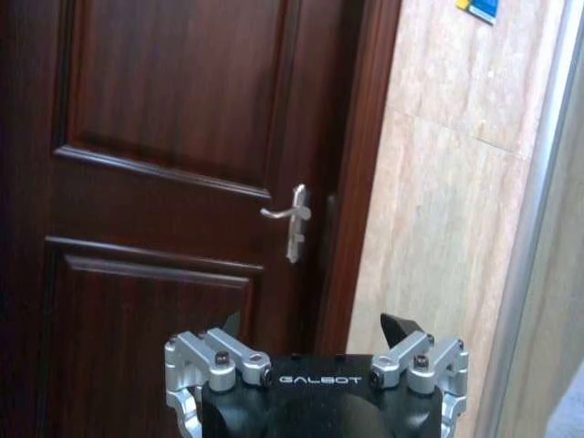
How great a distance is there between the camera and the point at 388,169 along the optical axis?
0.657 metres

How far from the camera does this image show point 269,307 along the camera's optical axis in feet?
2.316

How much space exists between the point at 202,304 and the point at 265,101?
1.201 ft

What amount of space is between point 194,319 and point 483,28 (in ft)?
2.750

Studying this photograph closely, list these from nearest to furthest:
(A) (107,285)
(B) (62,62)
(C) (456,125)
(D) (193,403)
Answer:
(D) (193,403), (B) (62,62), (A) (107,285), (C) (456,125)

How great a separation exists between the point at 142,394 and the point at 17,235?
335 mm

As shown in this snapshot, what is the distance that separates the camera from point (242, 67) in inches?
24.69

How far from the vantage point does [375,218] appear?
26.05 inches

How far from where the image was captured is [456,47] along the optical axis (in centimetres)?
67.6

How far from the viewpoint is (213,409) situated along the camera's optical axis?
0.113 m

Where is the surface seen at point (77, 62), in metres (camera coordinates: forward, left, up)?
(0.539, 0.403, 0.221)

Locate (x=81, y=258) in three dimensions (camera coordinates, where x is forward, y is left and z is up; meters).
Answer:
(0.578, 0.423, -0.054)

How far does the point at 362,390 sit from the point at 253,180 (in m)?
0.569

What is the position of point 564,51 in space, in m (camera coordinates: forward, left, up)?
(0.758, -0.690, 0.330)

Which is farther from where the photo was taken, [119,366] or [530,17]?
[530,17]

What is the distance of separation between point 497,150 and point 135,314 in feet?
2.981

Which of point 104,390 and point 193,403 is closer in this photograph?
point 193,403

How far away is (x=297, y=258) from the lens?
2.303ft

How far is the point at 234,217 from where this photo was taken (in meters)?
0.658

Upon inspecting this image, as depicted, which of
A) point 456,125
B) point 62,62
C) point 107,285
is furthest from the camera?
point 456,125

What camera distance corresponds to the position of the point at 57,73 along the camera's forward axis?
1.748 feet

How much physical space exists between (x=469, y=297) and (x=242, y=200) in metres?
0.619

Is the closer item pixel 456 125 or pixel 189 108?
pixel 189 108
